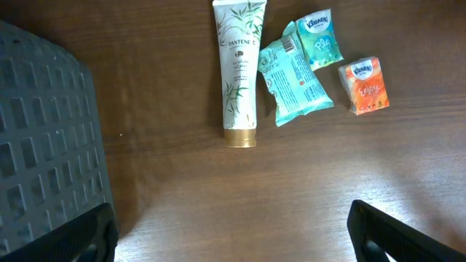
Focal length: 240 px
[request] If you numbered the orange pack and the Pantene tube from right to left, which would get number 1: the orange pack or the Pantene tube?
[reply] The orange pack.
[request] I want a half-size crop that excludes the orange pack. Which half do I discard, right or left?
[reply] Right.
[request] Suppose a haze effect is added that grows stronger toward the bottom of the picture; which of the teal wipes packet at (295,87) or the Pantene tube looks hazier?
[reply] The teal wipes packet.
